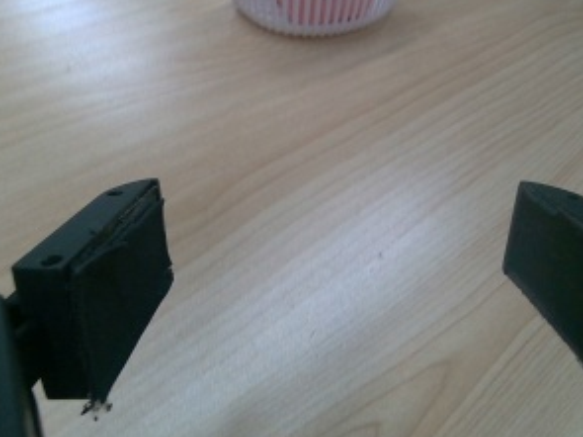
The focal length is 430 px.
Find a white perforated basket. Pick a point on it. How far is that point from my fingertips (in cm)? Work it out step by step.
Where the fingertips would meet: pixel (348, 217), depth ≈ 11.2 cm
White perforated basket: pixel (309, 4), depth ≈ 27.5 cm
Ahead = object depth − fingertip depth = 27.5 − 11.2 = 16.3 cm
Right of the fingertips ≈ -1.1 cm
Down from the fingertips ≈ -13.4 cm
Total distance = √(ahead² + right² + down²) = √(16.3² + (-1.1)² + (-13.4)²) = 21.1 cm
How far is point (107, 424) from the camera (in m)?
0.154
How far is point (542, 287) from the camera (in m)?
0.090
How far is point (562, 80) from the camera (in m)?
0.299
